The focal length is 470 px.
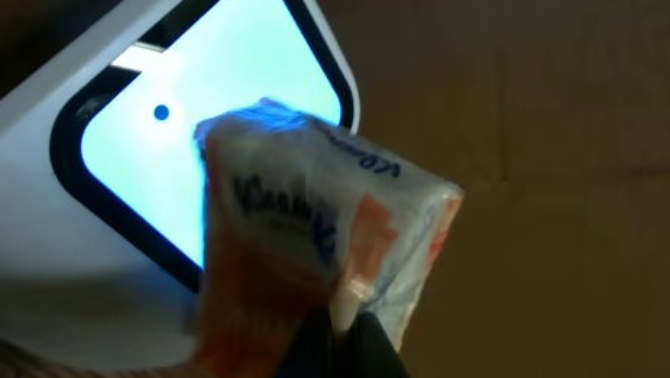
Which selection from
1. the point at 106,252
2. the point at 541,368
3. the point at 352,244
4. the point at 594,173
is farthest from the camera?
the point at 541,368

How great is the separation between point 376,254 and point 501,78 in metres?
0.137

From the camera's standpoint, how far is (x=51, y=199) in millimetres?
100

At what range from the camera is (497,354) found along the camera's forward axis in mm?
338

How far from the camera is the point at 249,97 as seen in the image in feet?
0.426

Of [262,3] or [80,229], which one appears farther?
[262,3]

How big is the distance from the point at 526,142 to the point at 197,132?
15.4cm

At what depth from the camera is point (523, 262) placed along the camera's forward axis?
0.874 feet

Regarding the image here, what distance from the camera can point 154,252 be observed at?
4.60 inches

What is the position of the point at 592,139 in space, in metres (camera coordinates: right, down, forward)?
(0.112, -0.021, 0.199)

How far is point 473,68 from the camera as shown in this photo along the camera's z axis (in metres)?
0.197

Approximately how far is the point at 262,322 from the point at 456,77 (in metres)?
0.141

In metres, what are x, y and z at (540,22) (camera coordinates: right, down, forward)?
(0.079, -0.064, 0.174)

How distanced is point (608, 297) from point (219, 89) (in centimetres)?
24.5

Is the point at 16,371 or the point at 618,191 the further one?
the point at 618,191

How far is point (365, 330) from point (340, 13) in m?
0.156

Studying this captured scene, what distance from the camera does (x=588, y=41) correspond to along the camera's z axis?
17.2 centimetres

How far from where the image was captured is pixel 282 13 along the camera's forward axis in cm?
13.3

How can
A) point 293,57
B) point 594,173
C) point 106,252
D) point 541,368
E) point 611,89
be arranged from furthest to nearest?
point 541,368, point 594,173, point 611,89, point 293,57, point 106,252

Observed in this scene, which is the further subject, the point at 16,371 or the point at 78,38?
the point at 16,371

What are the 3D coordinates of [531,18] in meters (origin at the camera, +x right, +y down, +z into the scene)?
(0.076, -0.066, 0.174)

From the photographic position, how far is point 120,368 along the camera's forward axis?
0.474ft

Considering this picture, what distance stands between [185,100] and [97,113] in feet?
0.069
